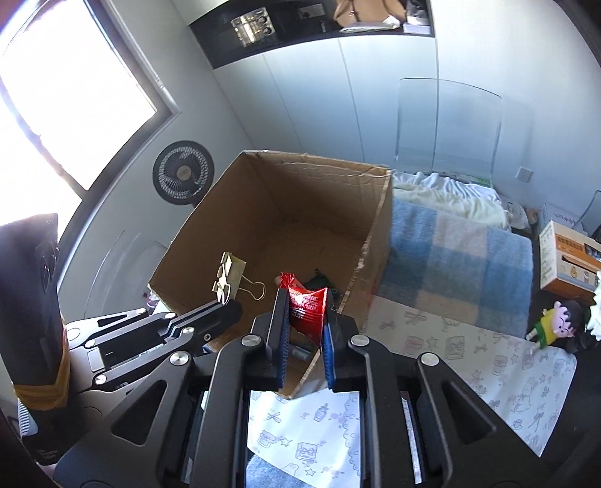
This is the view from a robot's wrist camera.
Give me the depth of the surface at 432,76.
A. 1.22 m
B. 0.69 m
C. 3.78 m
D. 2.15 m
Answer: B
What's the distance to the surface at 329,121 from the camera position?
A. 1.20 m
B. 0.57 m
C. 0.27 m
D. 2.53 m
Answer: A
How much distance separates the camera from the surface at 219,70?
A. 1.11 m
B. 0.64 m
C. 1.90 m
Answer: A
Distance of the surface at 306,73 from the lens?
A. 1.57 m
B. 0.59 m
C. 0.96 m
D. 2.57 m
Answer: C
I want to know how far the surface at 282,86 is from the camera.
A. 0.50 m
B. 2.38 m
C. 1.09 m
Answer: C
